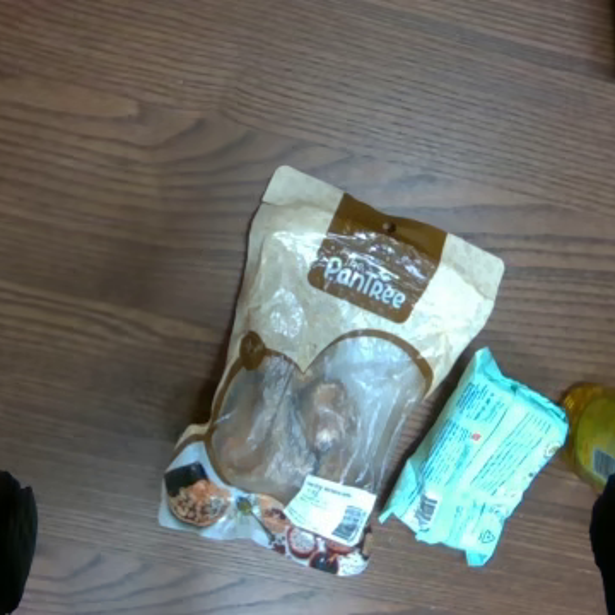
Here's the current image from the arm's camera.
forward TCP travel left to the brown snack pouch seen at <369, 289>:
24cm
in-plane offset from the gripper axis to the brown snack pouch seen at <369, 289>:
Right: 5cm, down: 7cm
